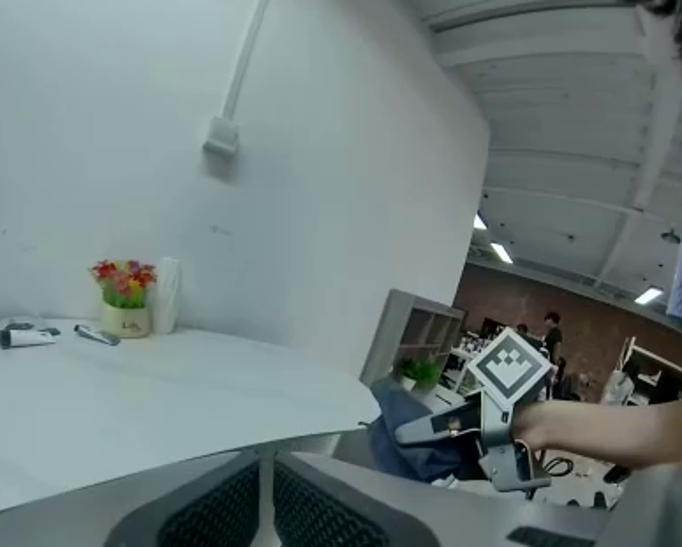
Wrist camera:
Prompt: how far away is point <57, 313> from point <256, 429>
Give it in m. Number only.
Response: 0.619

Prompt: Compute the depth of point <256, 429> in camera coordinates. Give it in m. Number only.
Response: 0.375

Prompt: What's the distance to point <57, 313> from the camera position, in m? Number only.
Response: 0.432

Prompt: Ranking point <348, 253> and point <443, 353> by distance from the camera, which comes out farther?
Response: point <443, 353>

Prompt: Check whether the distance from the camera to point <265, 419> exceeds 0.3 metres. Yes or no?
Response: yes

Prompt: Point <221, 124>: more than 1 metre from the lens or not? Yes or no?
Response: no

